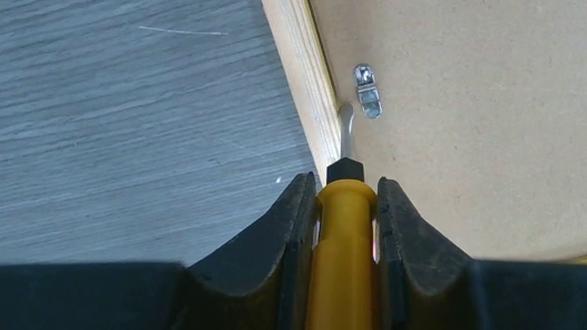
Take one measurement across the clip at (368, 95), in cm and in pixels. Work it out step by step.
Real span: about 2.3 cm
Endpoints: (361, 65), (374, 117)
Span in pixels = sqrt((374 - 361)^2 + (117 - 65)^2) = 54 px
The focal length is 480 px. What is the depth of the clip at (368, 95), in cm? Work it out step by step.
Distance = focal length * real span / span in pixels = 480 * 2.3 / 54 = 20.4 cm
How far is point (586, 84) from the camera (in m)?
0.199
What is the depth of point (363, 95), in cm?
20.1
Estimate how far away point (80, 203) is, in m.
0.231
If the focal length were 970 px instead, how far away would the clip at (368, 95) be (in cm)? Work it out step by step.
Distance = focal length * real span / span in pixels = 970 * 2.3 / 54 = 41.3 cm
